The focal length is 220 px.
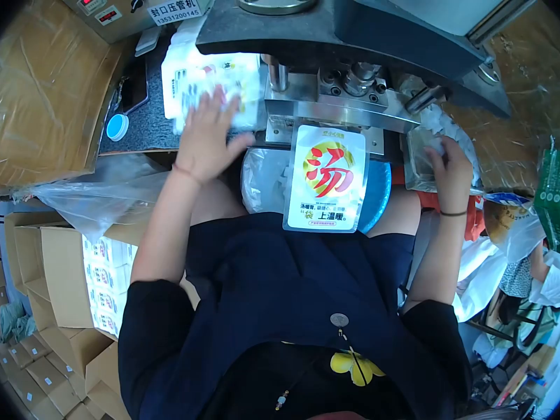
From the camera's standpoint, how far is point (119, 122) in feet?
1.138

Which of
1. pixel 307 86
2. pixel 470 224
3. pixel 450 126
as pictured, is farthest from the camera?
pixel 470 224

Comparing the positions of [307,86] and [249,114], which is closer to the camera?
[307,86]

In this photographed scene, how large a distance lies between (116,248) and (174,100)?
27.58 inches

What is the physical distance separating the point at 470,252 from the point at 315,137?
30.37 inches

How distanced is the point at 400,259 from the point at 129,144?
2.239ft

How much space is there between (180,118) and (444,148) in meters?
0.483

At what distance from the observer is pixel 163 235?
0.313m

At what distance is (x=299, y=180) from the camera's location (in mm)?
330

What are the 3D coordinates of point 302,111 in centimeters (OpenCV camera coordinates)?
(3.5, -15.9, 32.5)

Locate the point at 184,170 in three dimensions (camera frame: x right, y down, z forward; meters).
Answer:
(-0.150, -0.062, 0.314)

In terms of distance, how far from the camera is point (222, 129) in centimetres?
34.7

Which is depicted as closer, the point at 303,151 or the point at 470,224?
the point at 303,151

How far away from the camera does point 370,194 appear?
53.5cm

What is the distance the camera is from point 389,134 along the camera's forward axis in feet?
1.604

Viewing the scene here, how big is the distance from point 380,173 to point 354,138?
0.804 ft

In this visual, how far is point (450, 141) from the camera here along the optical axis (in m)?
0.264

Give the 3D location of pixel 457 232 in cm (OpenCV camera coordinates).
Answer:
(31.5, 4.0, 28.8)

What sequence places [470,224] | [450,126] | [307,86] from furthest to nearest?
[470,224], [450,126], [307,86]

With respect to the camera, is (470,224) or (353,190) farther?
(470,224)

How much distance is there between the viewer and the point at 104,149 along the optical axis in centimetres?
37.3

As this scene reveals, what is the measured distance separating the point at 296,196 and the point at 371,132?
0.193 metres

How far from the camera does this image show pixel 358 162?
0.322 m
